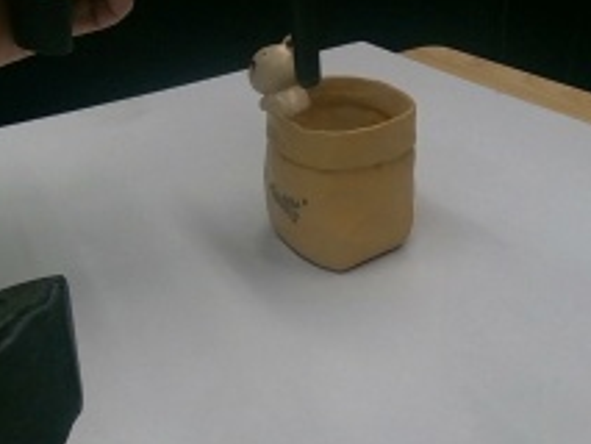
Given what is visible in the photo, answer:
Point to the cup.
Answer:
(342,178)

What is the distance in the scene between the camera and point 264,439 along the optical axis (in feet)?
0.73

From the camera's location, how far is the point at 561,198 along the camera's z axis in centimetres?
35.6

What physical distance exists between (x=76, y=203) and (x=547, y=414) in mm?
302

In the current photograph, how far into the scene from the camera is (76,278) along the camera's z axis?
1.045ft

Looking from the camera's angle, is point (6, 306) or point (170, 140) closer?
point (6, 306)

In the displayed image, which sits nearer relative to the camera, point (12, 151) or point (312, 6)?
point (312, 6)

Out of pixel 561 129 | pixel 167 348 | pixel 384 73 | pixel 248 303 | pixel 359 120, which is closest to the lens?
pixel 167 348

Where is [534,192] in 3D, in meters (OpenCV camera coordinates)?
(0.146, -0.018, 0.365)

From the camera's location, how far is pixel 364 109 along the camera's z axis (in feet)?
1.08

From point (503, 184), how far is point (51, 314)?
34.0cm

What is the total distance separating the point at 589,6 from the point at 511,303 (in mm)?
1345

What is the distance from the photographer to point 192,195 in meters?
0.39

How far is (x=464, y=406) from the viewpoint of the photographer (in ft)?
0.75

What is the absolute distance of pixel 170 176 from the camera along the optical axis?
0.42 metres

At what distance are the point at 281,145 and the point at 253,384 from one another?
0.11 metres

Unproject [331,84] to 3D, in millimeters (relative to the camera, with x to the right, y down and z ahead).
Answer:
(20, -74, 330)

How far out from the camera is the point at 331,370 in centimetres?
25.0
